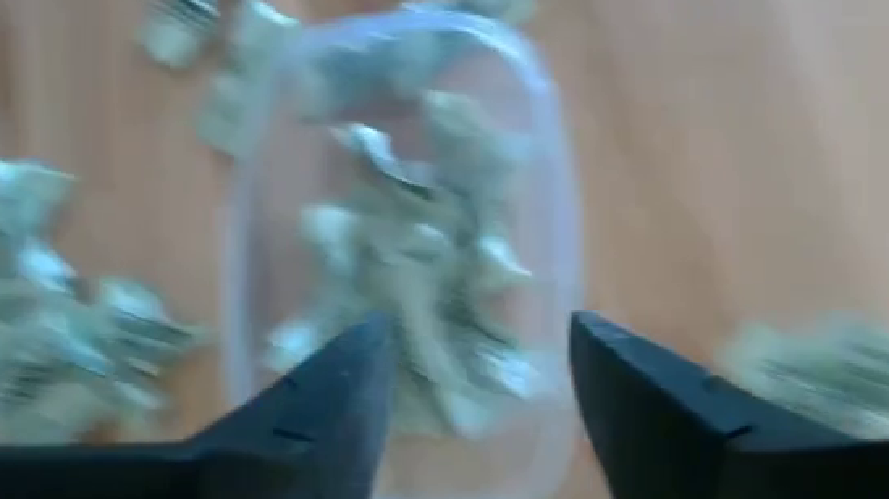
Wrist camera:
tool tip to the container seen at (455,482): 10cm
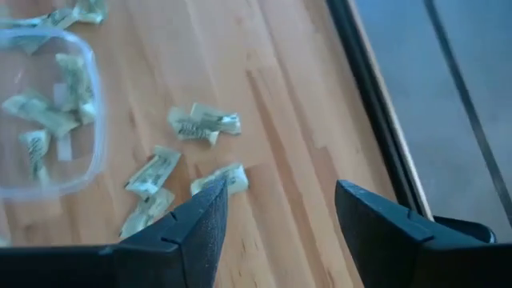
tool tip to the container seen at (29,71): 30cm
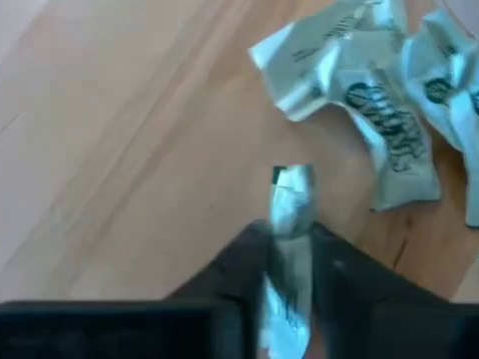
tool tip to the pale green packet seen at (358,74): 6cm
